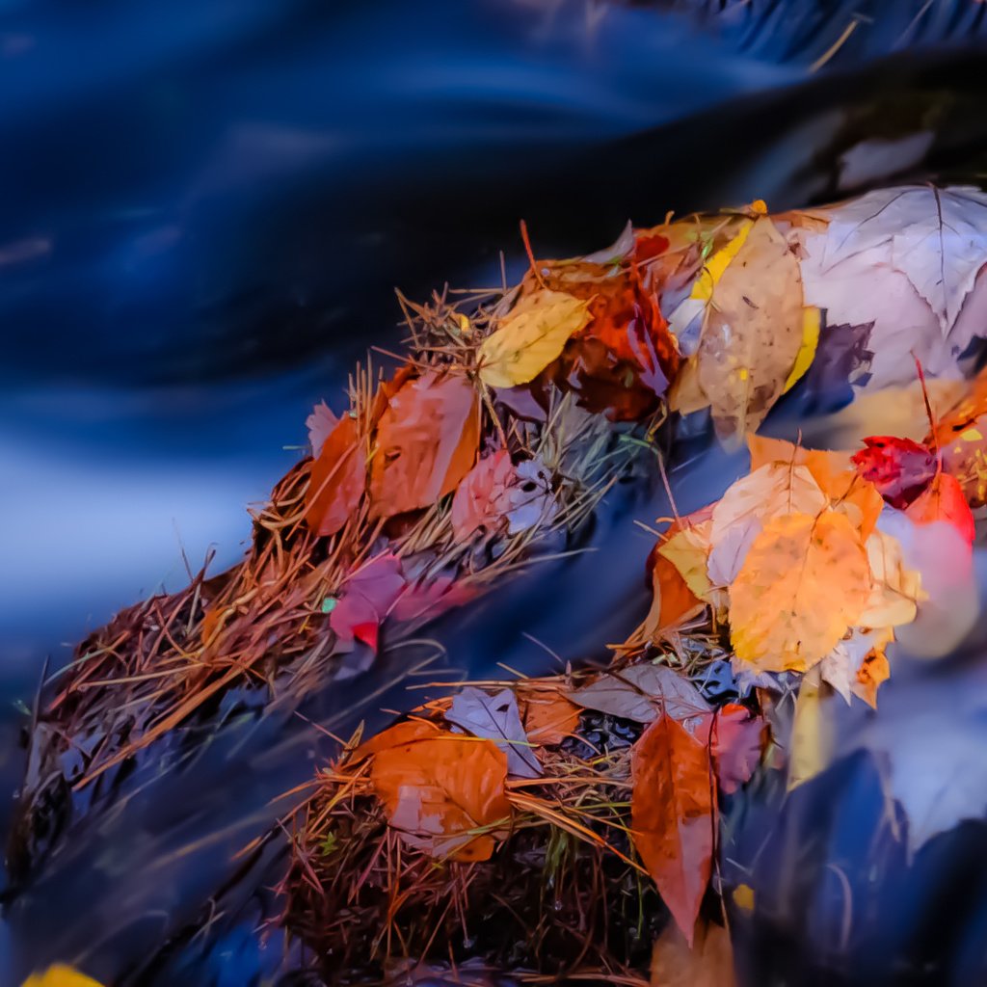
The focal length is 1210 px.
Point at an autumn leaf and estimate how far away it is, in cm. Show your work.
Location: (674, 815)
Edges: (664, 714), (690, 944)
Apparent size = √((690 - 664)² + (944 - 714)²) = 231 px
Actual size ≈ 7.8 cm
Distance from the camera = focal length × actual size / apparent size = 1210 × 7.8 / 231 = 40.9 cm
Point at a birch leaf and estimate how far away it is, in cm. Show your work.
Location: (530, 336)
Edges: (482, 380), (578, 298)
Apparent size = √((578 - 482)² + (380 - 298)²) = 126 px
Actual size ≈ 4.8 cm
Distance from the camera = focal length × actual size / apparent size = 1210 × 4.8 / 126 = 46.1 cm
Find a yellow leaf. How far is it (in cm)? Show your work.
Location: (751, 333)
Edges: (730, 445), (771, 222)
Apparent size = √((771 - 730)² + (445 - 222)²) = 227 px
Actual size ≈ 8.4 cm
Distance from the camera = focal length × actual size / apparent size = 1210 × 8.4 / 227 = 44.8 cm
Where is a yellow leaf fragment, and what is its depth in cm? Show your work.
Location: (798, 591)
Edges: (755, 666), (841, 515)
Apparent size = √((841 - 755)² + (666 - 515)²) = 174 px
Actual size ≈ 6.1 cm
Distance from the camera = focal length × actual size / apparent size = 1210 × 6.1 / 174 = 42.4 cm
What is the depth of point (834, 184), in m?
0.467
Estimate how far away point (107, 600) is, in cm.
46.0
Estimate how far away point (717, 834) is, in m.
0.414
